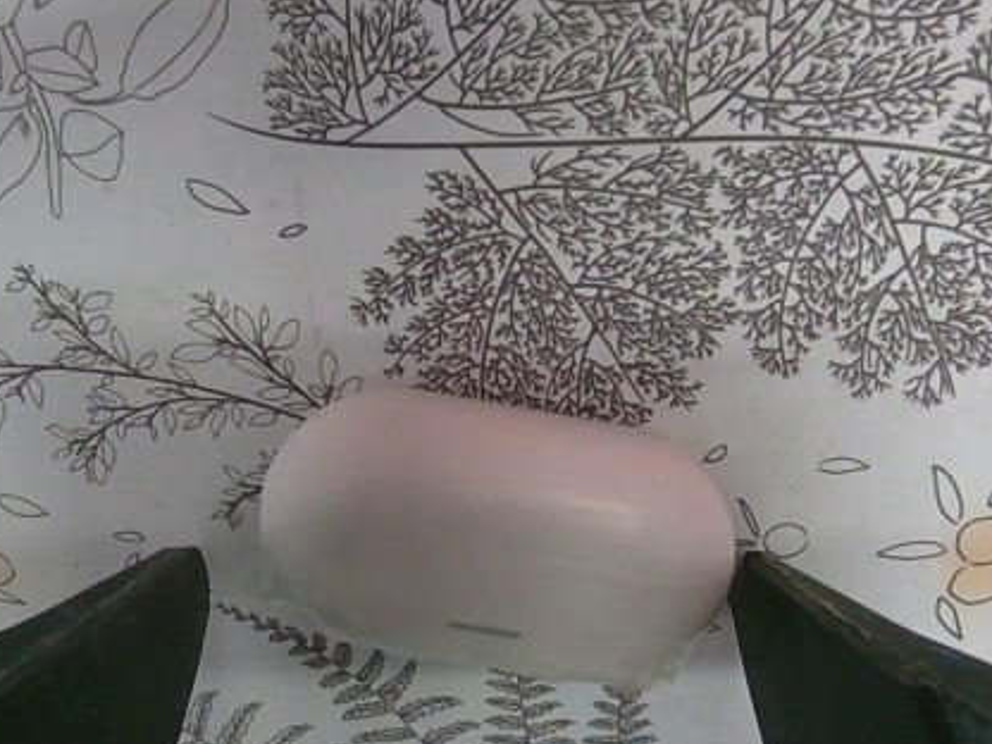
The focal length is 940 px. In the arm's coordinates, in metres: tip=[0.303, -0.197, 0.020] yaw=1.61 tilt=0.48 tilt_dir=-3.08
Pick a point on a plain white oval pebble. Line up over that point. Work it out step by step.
Plain white oval pebble: at (494, 532)
Spot straight below the gripper: (471, 577)
Offset right in the picture ≈ 0.004 m
Offset up in the picture ≈ 0.018 m
Picture right, in the arm's axes = (cos(yaw), sin(yaw)) = (cos(1.61), sin(1.61)) = (-0.039, 0.999)
Picture up, in the arm's axes = (-sin(yaw), cos(yaw)) = (-0.999, -0.039)
Move = offset right × picture right + offset up × picture up = 0.004 × (-0.039, 0.999) + 0.018 × (-0.999, -0.039) = (-0.018, 0.003) m
Target = tip + move = (0.303, -0.197) + (-0.018, 0.003) = (0.285, -0.194) m
Distance to move = √((-0.018)² + 0.003²) = 0.018 m
Lined up to begin with (within 0.02 m)? 0.018 < 0.02, so yes
